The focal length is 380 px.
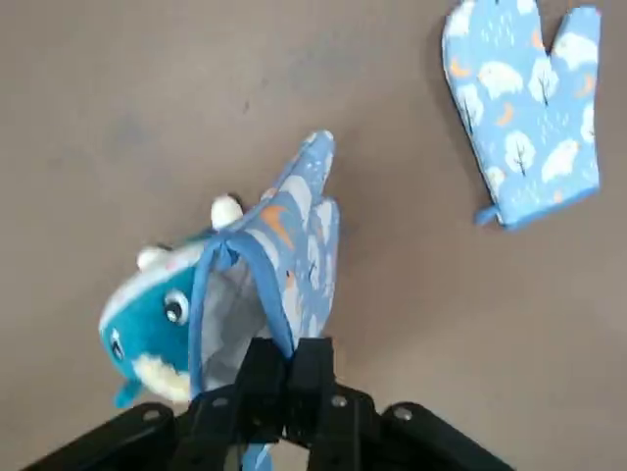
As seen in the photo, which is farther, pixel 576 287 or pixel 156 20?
pixel 576 287

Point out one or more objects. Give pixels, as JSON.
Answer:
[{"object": "mitt", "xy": [294, 254]}]

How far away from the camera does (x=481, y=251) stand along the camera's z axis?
0.489 m

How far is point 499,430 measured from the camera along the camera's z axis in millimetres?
594

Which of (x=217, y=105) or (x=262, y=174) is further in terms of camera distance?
(x=262, y=174)

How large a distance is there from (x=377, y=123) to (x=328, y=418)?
14.85 inches

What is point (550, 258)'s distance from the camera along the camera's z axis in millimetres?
503

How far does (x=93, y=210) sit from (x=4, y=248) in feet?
0.368

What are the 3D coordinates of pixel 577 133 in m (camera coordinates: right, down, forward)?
(0.303, -0.122, 0.435)

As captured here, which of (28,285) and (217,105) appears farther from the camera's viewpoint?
(28,285)

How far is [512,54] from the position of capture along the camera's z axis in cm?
39.7

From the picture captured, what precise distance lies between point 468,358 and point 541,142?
306 millimetres

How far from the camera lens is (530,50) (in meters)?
0.399

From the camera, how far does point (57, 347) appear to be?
47.1 centimetres

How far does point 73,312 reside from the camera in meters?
0.458

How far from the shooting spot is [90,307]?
45.9 centimetres

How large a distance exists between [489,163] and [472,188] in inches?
1.47

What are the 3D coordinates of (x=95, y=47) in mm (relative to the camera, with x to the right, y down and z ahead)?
(-219, -190, 371)
